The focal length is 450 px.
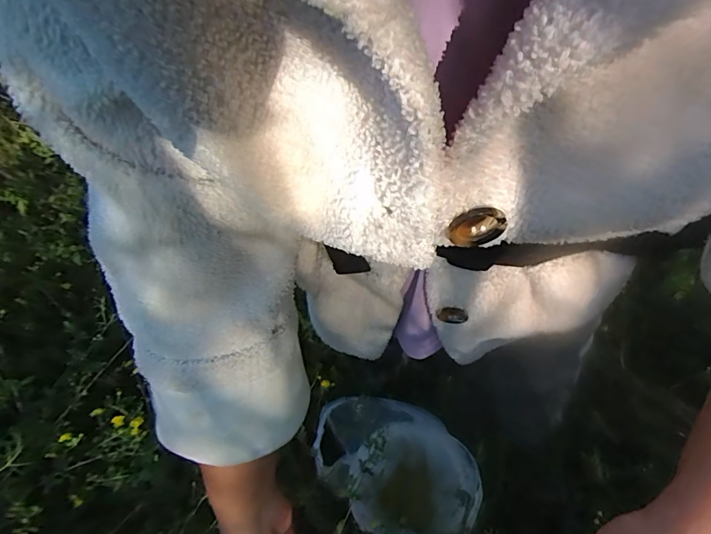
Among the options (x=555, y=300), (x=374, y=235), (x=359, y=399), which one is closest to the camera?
(x=374, y=235)

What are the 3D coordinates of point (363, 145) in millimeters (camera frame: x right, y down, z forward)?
(4, -49, 185)

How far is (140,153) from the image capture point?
0.21 m

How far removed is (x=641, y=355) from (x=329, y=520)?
3.063ft

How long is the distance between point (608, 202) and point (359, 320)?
0.886ft

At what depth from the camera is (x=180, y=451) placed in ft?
1.06

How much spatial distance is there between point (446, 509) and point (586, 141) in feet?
2.66

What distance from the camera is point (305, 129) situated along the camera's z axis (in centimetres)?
20.3

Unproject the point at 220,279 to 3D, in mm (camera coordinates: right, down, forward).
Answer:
(-77, 7, 261)

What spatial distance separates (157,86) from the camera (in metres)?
0.16

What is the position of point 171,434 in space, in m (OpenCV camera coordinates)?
(-0.128, 0.118, 0.317)

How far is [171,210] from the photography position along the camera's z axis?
22.1 cm

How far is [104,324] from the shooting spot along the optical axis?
61.1cm

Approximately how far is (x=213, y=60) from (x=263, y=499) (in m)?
0.34

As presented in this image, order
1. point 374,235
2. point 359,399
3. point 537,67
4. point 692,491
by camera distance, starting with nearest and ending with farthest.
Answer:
point 537,67 → point 374,235 → point 692,491 → point 359,399

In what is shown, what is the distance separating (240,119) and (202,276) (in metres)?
0.10

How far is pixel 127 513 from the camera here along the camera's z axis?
2.023 ft

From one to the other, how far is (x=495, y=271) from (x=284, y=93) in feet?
0.62

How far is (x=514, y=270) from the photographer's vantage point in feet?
1.01

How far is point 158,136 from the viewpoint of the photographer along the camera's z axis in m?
0.21

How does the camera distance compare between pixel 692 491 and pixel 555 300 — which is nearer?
pixel 692 491

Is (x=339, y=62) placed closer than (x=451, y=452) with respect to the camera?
Yes
